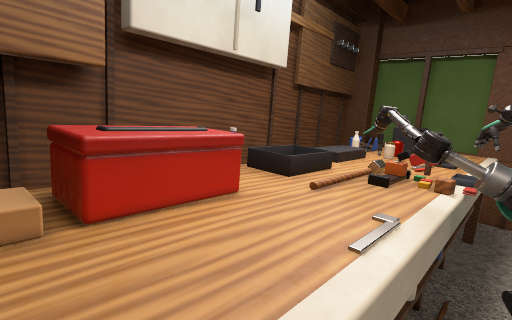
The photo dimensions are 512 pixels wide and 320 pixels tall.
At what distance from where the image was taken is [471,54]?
3.832 metres

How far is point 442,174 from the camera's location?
1903mm

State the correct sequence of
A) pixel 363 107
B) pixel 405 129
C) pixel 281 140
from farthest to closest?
pixel 363 107, pixel 281 140, pixel 405 129

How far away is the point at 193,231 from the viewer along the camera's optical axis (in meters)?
0.760

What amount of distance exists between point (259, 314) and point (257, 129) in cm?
288.1

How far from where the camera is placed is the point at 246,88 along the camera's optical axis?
305.7 centimetres

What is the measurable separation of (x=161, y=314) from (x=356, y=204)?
838 mm

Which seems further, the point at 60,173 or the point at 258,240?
the point at 60,173

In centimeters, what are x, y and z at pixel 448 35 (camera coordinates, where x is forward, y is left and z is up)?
(398.5, -261.0, 168.8)

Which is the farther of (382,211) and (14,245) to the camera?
(382,211)

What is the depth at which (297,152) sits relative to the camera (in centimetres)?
195.8

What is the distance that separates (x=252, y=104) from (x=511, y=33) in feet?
10.799

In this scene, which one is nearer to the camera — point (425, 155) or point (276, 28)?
point (425, 155)

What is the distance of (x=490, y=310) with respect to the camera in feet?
6.769

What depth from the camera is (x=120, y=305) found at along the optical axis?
467mm

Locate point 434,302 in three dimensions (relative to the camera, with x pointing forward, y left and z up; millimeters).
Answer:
(2106, -1279, -1021)

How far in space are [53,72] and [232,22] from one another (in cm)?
140.2

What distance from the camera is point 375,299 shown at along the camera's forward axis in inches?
21.63

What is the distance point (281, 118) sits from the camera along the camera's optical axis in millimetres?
3579

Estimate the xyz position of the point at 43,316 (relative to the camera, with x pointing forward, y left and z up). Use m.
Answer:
(0.432, 0.312, -0.230)

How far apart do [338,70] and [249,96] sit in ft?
5.807

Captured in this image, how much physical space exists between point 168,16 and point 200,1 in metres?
0.323

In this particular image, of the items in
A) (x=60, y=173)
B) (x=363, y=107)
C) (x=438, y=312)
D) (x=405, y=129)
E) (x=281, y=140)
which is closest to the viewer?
(x=60, y=173)
